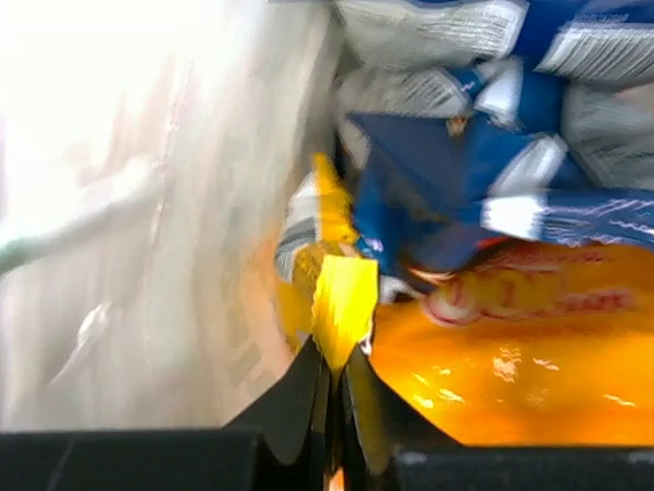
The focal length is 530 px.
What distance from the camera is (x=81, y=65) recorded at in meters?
0.273

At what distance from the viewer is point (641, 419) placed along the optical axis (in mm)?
145

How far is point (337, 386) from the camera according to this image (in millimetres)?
107

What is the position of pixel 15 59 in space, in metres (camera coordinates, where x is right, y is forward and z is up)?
(-0.146, 0.252, 0.087)

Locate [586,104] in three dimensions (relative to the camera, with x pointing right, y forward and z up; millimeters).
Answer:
(78, 158, 42)

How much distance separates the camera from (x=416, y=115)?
0.167m

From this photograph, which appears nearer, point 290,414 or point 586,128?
point 290,414

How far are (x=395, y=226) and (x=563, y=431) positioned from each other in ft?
0.250

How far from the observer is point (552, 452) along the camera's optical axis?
3.3 centimetres

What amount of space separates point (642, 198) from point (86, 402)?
248 millimetres

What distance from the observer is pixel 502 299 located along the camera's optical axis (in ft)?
0.538

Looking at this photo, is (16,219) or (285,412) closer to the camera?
(285,412)

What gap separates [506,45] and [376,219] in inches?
2.37

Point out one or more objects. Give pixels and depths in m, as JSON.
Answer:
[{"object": "blue chip bags", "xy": [596, 193], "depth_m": 0.120}, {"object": "yellow candy pack", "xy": [344, 292], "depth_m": 0.113}]

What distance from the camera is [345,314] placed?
113 millimetres

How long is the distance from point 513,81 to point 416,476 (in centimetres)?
14.5

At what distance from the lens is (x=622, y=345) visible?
5.83 inches

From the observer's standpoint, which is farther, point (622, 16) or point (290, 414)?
point (622, 16)
